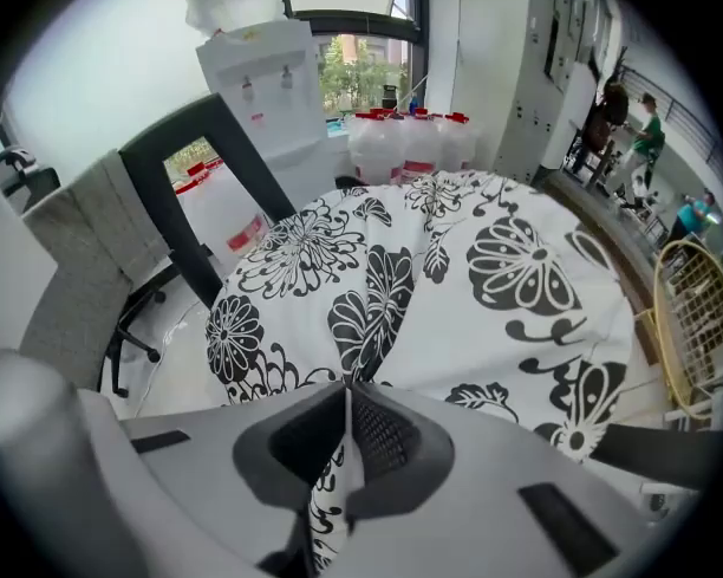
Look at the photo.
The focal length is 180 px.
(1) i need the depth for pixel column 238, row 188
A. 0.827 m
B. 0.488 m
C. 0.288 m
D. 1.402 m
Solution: B
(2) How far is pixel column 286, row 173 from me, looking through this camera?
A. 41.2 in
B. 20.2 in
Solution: B
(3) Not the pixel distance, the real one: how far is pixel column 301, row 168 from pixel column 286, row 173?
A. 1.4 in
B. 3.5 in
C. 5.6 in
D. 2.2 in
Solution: D
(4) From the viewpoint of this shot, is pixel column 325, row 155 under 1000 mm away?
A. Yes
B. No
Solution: A
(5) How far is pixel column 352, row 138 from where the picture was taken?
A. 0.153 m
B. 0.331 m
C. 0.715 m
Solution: C
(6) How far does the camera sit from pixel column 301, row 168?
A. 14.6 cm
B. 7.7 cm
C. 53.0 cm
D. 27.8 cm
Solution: C
